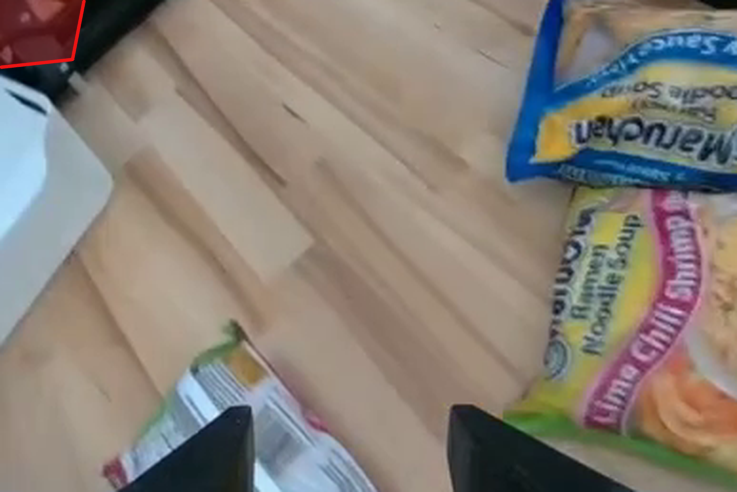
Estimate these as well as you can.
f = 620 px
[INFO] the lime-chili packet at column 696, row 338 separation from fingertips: 21 cm
